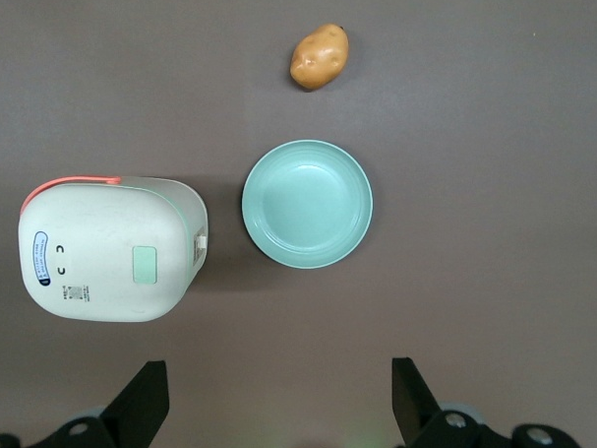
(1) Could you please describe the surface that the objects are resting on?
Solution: The objects are resting on a plain, smooth, grey-brown surface.
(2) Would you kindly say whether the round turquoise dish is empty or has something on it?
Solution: It is empty
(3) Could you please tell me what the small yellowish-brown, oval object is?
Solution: A potato
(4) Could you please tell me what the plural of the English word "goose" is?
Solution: Geese
(5) From where this photo was taken, how far away is the rice cooker near x=106, y=247?
Solution: 42.5 cm.
